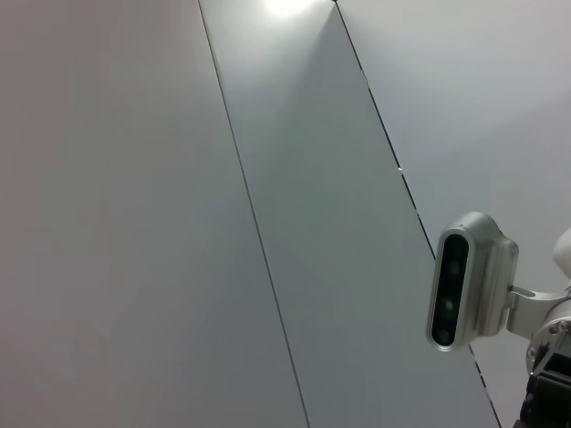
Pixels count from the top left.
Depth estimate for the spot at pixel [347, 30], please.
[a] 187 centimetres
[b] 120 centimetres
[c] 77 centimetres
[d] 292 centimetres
b
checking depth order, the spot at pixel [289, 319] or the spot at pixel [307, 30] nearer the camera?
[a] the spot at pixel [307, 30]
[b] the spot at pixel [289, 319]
b
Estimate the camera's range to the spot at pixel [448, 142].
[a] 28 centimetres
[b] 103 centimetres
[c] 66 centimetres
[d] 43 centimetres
b
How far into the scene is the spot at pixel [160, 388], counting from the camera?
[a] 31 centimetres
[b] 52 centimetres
b
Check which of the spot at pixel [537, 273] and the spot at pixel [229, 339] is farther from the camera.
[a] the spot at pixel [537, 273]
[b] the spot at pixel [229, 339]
a
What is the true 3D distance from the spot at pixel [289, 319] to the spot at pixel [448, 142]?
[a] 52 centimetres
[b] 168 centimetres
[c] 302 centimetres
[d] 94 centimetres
a
